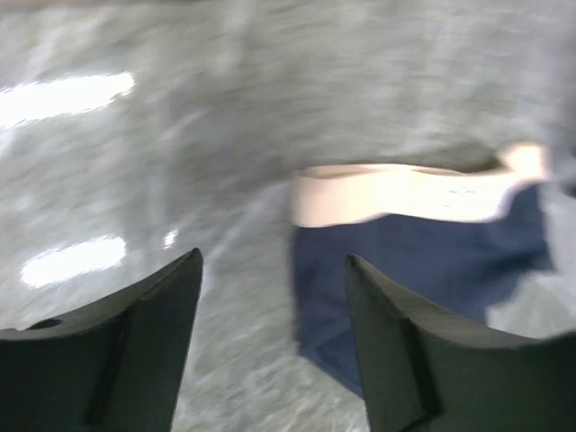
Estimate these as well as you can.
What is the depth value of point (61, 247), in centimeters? ~20.2 centimeters.
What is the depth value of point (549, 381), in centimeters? ~3.8 centimeters.
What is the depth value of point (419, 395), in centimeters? ~6.6 centimeters.
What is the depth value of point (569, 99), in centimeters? ~31.8 centimeters.
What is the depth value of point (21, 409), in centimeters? ~5.5 centimeters.
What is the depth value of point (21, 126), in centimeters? ~17.9 centimeters.
